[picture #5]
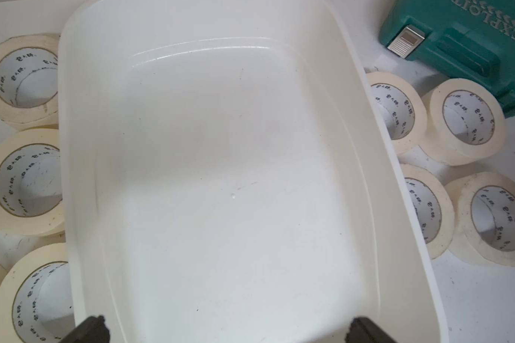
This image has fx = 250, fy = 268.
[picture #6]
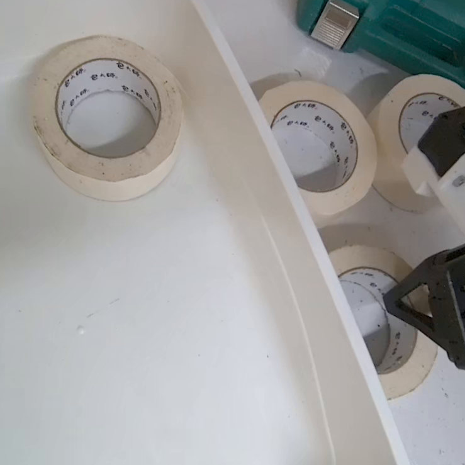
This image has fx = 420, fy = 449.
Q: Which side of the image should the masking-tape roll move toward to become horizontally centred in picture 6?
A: Right
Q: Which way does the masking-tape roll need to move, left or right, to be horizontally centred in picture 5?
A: Left
